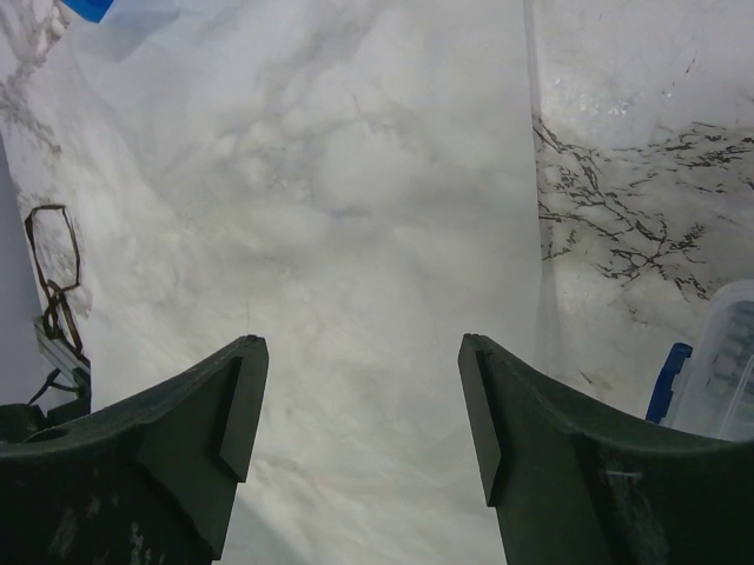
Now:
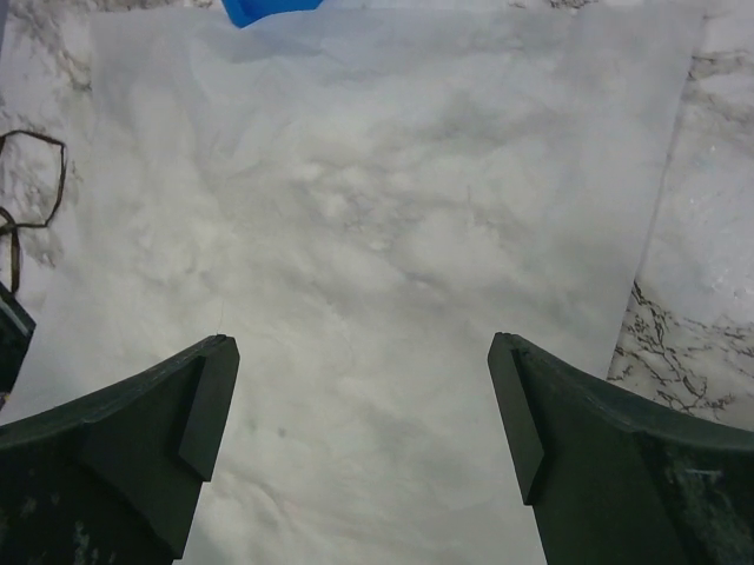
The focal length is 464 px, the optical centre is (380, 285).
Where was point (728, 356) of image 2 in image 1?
[679, 176]
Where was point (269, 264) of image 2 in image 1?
[226, 251]
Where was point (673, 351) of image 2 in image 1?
[614, 195]
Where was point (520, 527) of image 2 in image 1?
hidden
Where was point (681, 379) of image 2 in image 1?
[634, 226]
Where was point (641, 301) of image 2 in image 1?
[560, 149]
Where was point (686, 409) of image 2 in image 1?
[649, 260]
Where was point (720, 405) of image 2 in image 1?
[689, 242]
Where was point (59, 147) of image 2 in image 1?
[62, 210]
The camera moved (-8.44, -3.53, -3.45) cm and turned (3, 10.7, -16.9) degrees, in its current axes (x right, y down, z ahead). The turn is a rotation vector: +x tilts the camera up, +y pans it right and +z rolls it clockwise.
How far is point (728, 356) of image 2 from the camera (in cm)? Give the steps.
Match in image 1: (679, 176)
Lens distortion: small
With the camera's turn undone = (679, 176) rotated by (-3, -10.7, 16.9) degrees = (581, 280)
Shift in x = 581 - 728 = -147 px
Pixels from centre = 581 - 380 = 201 px
Depth = (focal length * move right - pixels from centre * move ahead) / shift = (464 * (-8.44) - 201 * (-3.45)) / (-147) = (-3916.16 - (-693.45)) / (-147) = -3222.71 / (-147) = 21.9 cm
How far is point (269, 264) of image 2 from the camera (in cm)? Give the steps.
Match in image 1: (226, 251)
Lens distortion: small
With the camera's turn undone = (226, 251) rotated by (-3, -10.7, 16.9) degrees = (139, 213)
Shift in x = 139 - 269 = -130 px
Pixels from centre = 139 - 380 = -241 px
Depth = (focal length * move right - pixels from centre * move ahead) / shift = (464 * (-8.44) - (-241) * (-3.45)) / (-130) = (-3916.16 - 831.45) / (-130) = -4747.61 / (-130) = 36.5 cm
